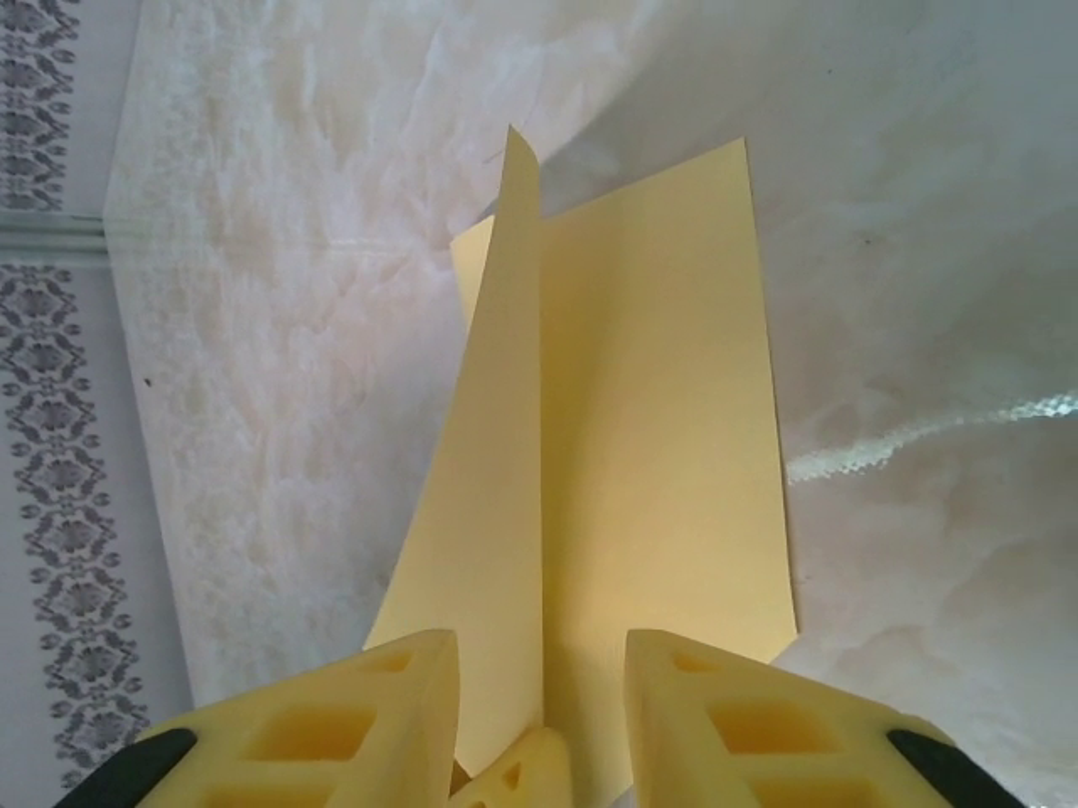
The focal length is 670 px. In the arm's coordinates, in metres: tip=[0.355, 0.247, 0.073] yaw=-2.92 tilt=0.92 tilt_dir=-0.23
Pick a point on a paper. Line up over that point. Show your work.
Paper: pixel (657, 423)
Going straight down, the gripper lands at: (780, 564)
Gap right in the picture ≈ -0.030 m
Gap up in the picture ≈ 0.027 m
Picture right, in the arm's axes = (cos(yaw), sin(yaw)) = (cos(-2.92), sin(-2.92)) = (-0.976, -0.220)
Picture up, in the arm's axes = (-sin(yaw), cos(yaw)) = (0.220, -0.976)
Move = gap right × picture right + gap up × picture up = -0.030 × (-0.976, -0.220) + 0.027 × (0.220, -0.976) = (0.035, -0.020) m
New position = tip + move = (0.355, 0.247) + (0.035, -0.020) = (0.390, 0.227) m
Length of the move = √(0.035² + (-0.020)²) = 0.040 m
Lined up before the move (within 0.02 m)? 0.040 ≥ 0.02, so no
